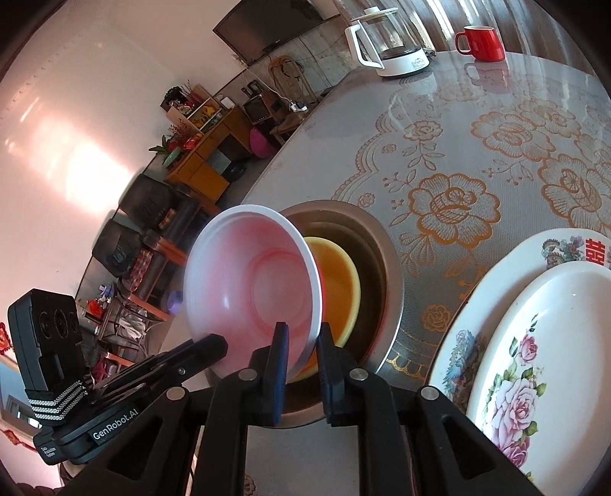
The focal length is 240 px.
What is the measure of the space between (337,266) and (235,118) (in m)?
2.89

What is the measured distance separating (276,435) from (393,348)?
12.0 cm

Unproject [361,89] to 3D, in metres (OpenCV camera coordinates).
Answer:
(0.141, -0.404, 0.407)

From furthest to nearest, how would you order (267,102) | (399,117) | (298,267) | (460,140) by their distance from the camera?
(267,102) > (399,117) > (460,140) > (298,267)

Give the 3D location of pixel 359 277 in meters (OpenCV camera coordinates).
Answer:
(0.039, 0.007, 0.149)

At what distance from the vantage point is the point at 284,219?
0.12 meters

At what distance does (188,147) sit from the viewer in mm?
2229

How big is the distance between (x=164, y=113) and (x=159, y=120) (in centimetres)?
12.2

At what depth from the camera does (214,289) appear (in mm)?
176

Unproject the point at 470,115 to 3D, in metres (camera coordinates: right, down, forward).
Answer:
(0.228, -0.203, 0.200)

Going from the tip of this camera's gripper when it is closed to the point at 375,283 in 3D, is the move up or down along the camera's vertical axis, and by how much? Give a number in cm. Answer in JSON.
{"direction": "up", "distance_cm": 2.6}

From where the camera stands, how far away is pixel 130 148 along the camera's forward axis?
2047mm

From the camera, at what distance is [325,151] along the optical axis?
336mm

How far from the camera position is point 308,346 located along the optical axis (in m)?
0.11

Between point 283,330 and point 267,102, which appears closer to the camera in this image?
point 283,330

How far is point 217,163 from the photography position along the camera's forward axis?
2.73 m

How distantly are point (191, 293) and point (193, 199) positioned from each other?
8.178 ft

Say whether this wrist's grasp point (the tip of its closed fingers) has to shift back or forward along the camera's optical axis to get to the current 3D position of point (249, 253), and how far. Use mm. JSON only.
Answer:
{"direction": "forward", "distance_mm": 46}

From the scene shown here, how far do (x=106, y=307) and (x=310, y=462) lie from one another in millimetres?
2748

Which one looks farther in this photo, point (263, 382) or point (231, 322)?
point (231, 322)

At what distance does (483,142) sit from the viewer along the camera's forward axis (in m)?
0.17

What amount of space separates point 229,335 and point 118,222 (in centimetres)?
291.6

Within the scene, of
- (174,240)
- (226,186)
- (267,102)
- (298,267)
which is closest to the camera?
(298,267)

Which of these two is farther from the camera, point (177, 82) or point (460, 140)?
point (177, 82)

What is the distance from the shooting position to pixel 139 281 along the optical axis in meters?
2.02

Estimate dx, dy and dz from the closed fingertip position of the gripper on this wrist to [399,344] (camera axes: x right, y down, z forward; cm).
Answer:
(6.9, 1.8, 1.9)

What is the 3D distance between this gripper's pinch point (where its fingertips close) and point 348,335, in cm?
2.7
